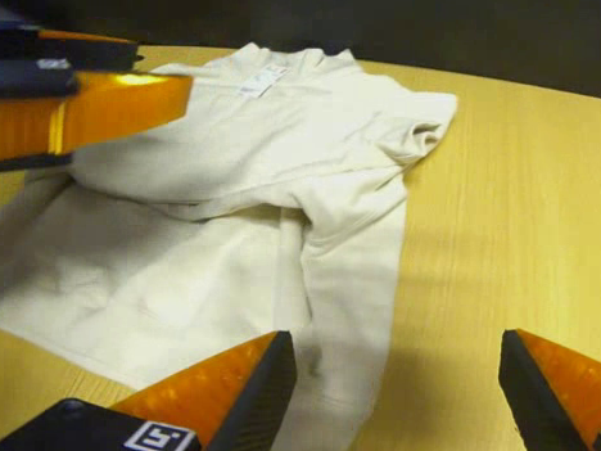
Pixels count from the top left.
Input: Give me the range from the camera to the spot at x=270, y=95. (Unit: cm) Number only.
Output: 47.4
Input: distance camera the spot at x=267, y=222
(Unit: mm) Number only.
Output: 338
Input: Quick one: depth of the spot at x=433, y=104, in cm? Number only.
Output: 40.4
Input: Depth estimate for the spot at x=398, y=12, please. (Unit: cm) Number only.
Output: 43.1
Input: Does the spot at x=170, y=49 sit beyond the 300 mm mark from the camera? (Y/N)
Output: Y
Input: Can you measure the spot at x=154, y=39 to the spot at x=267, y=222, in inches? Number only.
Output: 20.3
